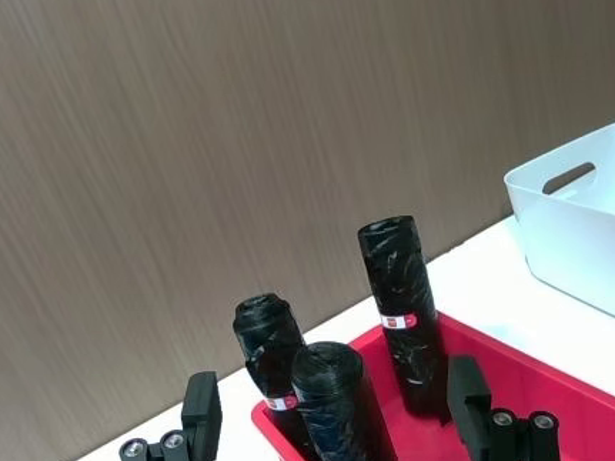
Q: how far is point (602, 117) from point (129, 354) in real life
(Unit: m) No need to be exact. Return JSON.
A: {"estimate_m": 0.70}
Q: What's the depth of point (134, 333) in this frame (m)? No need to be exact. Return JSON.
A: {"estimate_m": 0.56}
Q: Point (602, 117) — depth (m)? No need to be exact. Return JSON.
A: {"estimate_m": 0.79}
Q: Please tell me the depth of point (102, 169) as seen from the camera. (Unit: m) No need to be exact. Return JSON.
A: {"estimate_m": 0.51}
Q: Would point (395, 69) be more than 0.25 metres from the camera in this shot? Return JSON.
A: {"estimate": true}
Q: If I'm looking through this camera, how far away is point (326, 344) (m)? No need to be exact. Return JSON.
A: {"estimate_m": 0.31}
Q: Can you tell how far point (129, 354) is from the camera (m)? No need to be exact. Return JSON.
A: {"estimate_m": 0.56}
